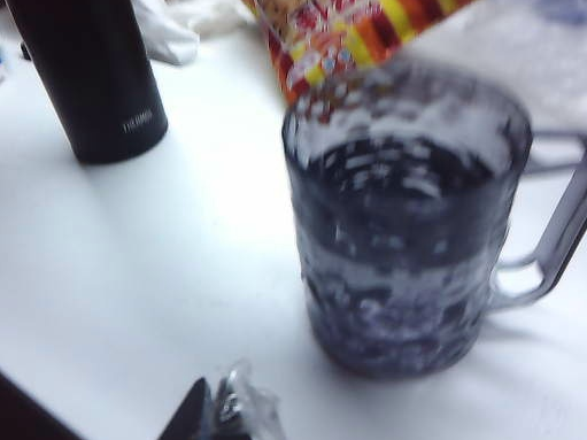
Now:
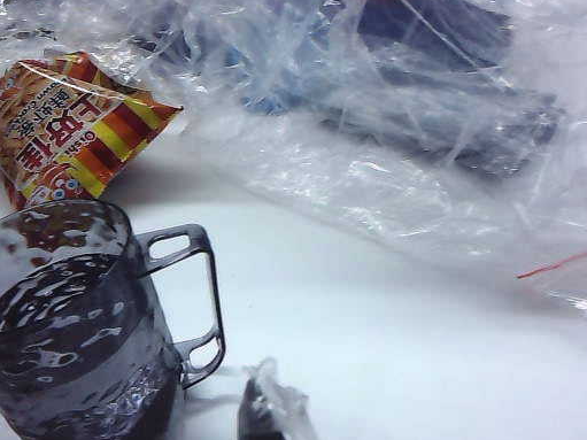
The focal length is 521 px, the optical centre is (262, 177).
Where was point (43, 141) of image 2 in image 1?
[321, 2]
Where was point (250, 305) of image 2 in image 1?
hidden
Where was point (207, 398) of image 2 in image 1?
[505, 327]
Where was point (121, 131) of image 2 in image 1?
[409, 8]
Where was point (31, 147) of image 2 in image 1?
[307, 6]
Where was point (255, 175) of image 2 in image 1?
[553, 92]
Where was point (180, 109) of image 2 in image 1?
out of view
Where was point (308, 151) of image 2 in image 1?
out of view
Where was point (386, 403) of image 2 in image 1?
out of view
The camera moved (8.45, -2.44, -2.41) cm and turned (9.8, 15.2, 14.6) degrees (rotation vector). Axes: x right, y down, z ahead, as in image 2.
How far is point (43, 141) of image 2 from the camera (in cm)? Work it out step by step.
In image 1: (321, 2)
Lens distortion: small
With the camera's turn undone = (321, 2) rotated by (-9.8, -15.2, -14.6) degrees = (150, 103)
Disparity in x = 150 - 43 = 107 px
Pixels from centre = 150 - 262 = -112 px
Depth = (focal length × move right - pixels from centre × move ahead) / disparity = (521 × 8.45 - (-112) × (-2.41)) / 107 = (4402.45 - 269.92) / 107 = 4132.53 / 107 = 38.6 cm
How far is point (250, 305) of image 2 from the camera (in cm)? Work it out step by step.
In image 1: hidden, so can't triangulate
Estimated depth ≈ 29.3 cm
